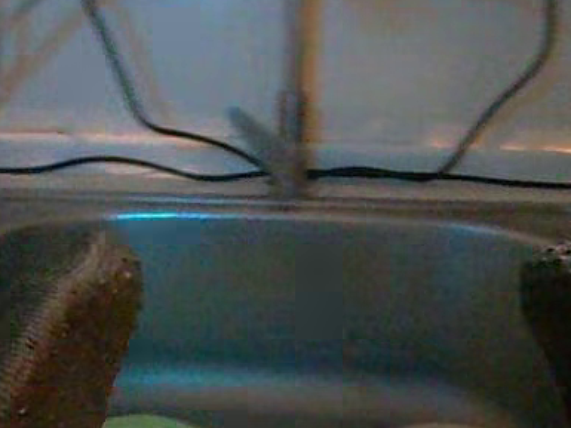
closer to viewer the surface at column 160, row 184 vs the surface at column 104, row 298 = surface at column 104, row 298
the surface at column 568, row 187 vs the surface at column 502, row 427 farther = surface at column 568, row 187
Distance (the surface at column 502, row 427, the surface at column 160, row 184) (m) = 0.355
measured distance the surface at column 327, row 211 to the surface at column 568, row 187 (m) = 0.247
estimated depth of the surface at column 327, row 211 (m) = 0.505
